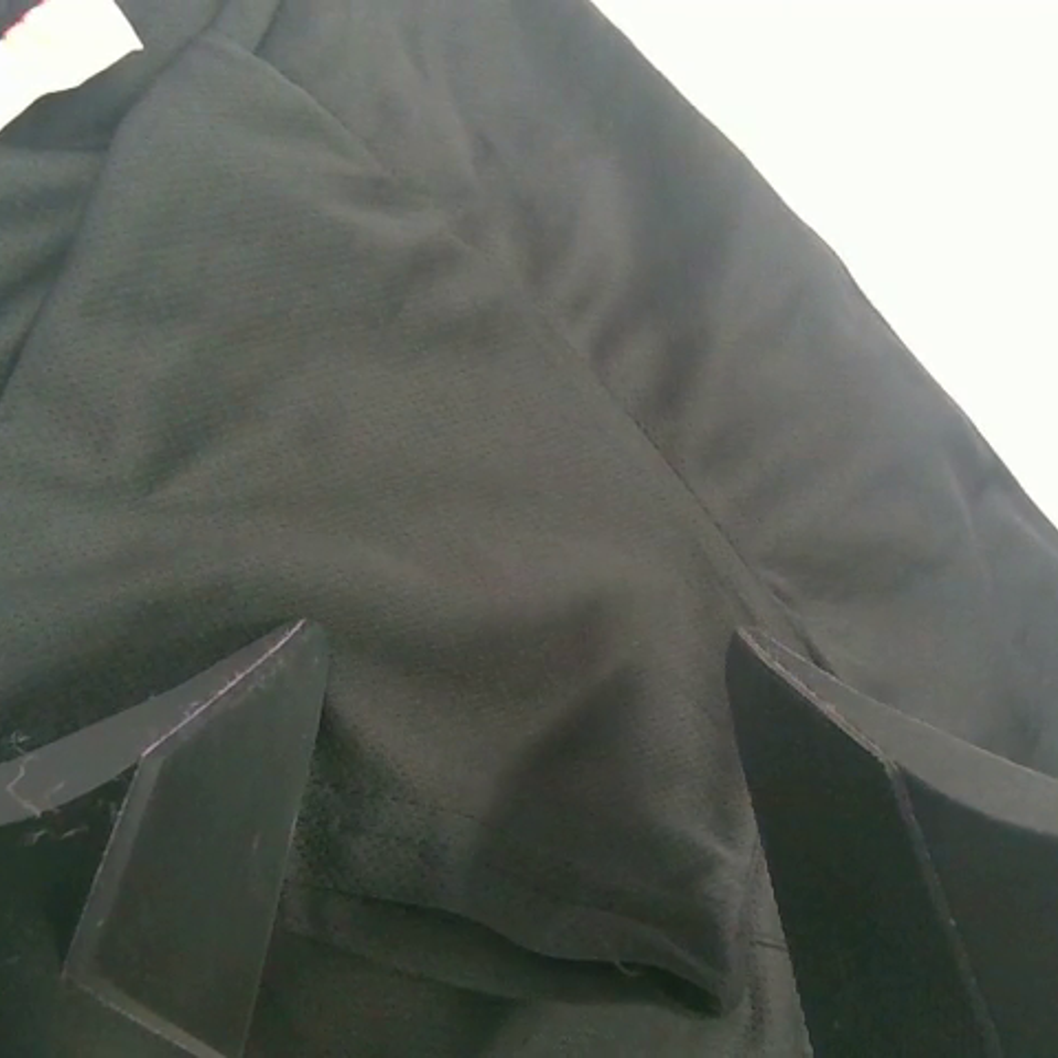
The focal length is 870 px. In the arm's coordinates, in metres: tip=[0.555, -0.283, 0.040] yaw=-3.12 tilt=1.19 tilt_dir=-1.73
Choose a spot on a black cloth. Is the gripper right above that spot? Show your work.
Black cloth: pixel (380, 320)
Spot straight below the gripper: (506, 645)
Gap right in the picture ≈ -0.027 m
Gap up in the picture ≈ 0.059 m
Picture right, in the arm's axes = (cos(yaw), sin(yaw)) = (cos(-3.12), sin(-3.12)) = (-1.000, -0.022)
Picture up, in the arm's axes = (-sin(yaw), cos(yaw)) = (0.022, -1.000)
Move = gap right * picture right + gap up * picture up = -0.027 * (-1.000, -0.022) + 0.059 * (0.022, -1.000) = (0.028, -0.058) m
New position = tip + move = (0.555, -0.283) + (0.028, -0.058) = (0.583, -0.341) m
Length of the move = sqrt(0.028^2 + (-0.058)^2) = 0.064 m
Lined up (within 0.02 m)? 0.064 >= 0.02, so no
